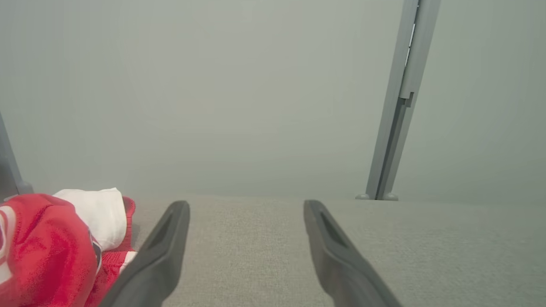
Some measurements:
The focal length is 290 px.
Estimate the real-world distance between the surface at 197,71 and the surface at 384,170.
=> 50.5 cm.
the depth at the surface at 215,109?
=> 65.0 cm.
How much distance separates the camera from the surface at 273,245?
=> 33.3 cm.
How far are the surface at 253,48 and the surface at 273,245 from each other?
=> 42.8 cm.
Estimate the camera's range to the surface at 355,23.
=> 61.2 cm.
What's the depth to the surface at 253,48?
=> 61.0 cm.
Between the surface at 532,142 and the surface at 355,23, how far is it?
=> 51.6 cm.
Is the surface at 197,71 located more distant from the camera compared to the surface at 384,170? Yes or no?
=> No.
